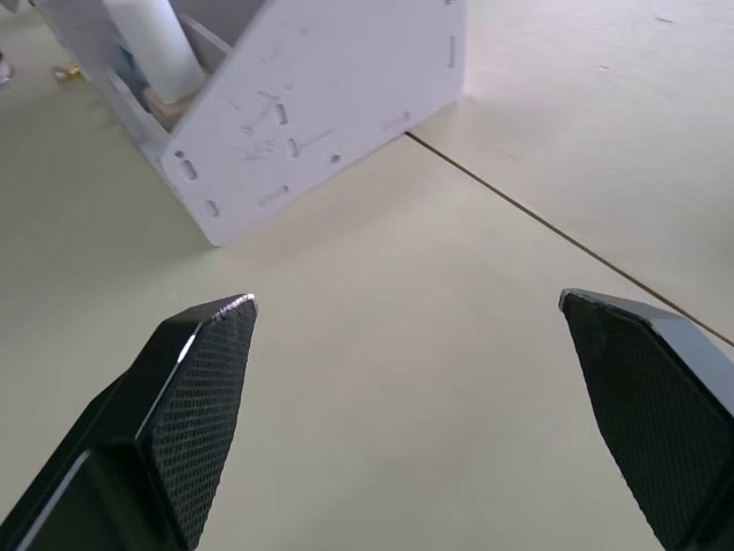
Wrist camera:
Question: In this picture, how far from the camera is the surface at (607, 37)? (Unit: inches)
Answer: 12.9 inches

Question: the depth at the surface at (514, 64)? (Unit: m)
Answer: 0.322 meters

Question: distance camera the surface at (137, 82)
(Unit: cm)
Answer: 26.6 centimeters

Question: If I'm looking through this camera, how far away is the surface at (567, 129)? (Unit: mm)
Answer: 275 millimeters

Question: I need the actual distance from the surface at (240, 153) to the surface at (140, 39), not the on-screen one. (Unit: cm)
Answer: 6.3 centimeters

